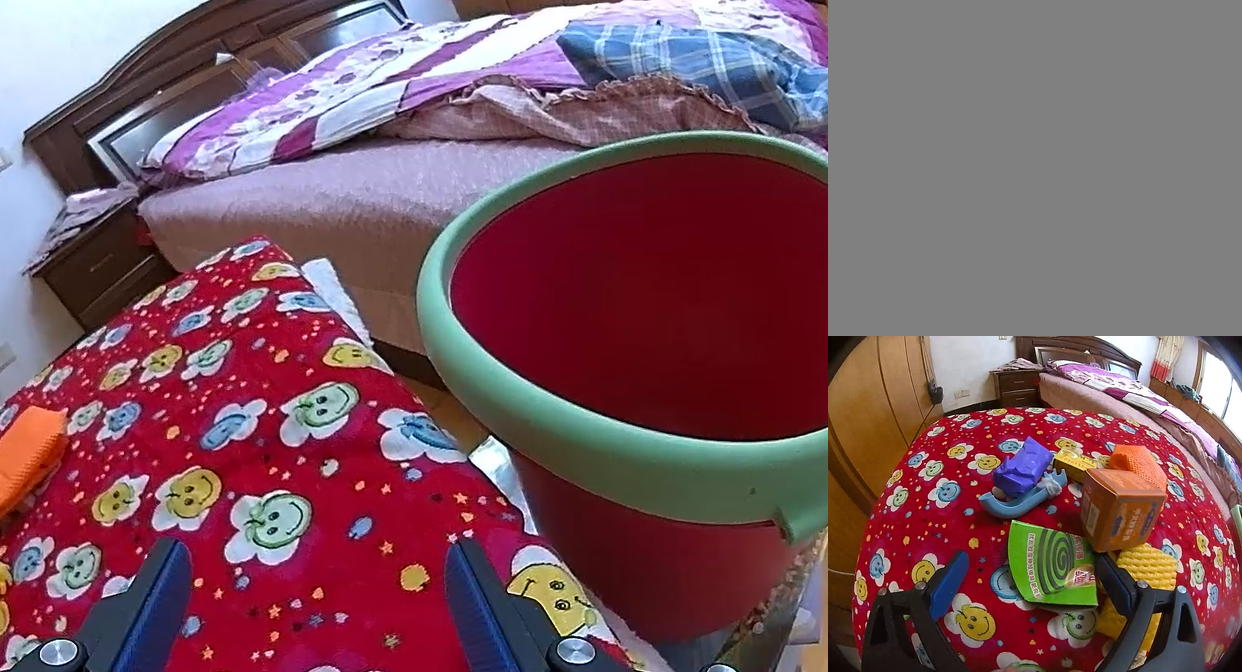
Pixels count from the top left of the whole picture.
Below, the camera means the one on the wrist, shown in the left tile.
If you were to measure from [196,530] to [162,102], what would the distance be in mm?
2159

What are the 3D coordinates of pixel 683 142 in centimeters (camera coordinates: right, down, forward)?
(16.9, -12.3, 28.0)

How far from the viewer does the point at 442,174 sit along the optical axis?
0.739 metres

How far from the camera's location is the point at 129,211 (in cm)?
163.2

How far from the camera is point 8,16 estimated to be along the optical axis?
1.360m

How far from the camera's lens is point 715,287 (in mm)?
311

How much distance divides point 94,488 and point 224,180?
1.296 metres

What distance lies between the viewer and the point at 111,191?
167.4 cm

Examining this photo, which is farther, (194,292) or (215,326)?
(194,292)

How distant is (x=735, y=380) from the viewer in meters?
0.334

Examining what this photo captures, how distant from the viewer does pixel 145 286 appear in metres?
1.711

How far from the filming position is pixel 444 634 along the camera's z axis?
128 mm

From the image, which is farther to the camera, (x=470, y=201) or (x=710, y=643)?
(x=470, y=201)

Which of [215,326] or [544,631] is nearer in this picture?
[544,631]

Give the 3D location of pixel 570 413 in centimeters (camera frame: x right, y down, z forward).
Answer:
(4.8, 2.2, 15.3)

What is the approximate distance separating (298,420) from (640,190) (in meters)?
0.248

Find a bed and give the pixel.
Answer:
[421,172]

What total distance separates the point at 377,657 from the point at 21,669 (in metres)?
0.100
